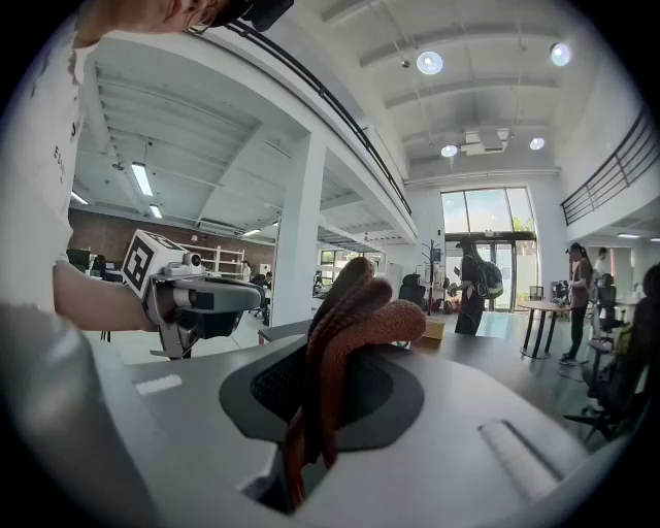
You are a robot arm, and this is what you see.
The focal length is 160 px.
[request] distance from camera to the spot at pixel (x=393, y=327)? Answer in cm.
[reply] 7.7cm
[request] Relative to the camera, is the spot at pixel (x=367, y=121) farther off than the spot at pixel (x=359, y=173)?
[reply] Yes
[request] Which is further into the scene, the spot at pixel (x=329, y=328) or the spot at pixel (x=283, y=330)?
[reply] The spot at pixel (x=283, y=330)
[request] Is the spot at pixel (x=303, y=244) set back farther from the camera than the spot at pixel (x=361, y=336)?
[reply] Yes
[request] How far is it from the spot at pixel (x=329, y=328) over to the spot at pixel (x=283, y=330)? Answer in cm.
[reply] 87.6cm
